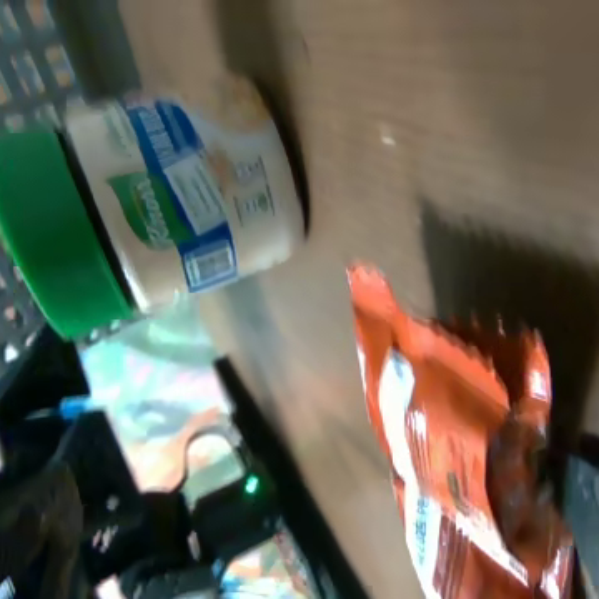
Which image direction, right or left, takes a centred tool toward the jar?
left
If the jar were put where the packet at [456, 383] is and the packet at [456, 383] where the jar is, would the packet at [456, 383] be moving away from the camera?
yes
Scanning the photo from left to right, which object comes up first: the packet at [456, 383] or the jar?
the jar
Does the packet at [456, 383] fall short of being as close to the camera as the jar?
no
With col = int(2 * x / width), which index would the packet at [456, 383] get, column 0 or column 1?
column 1
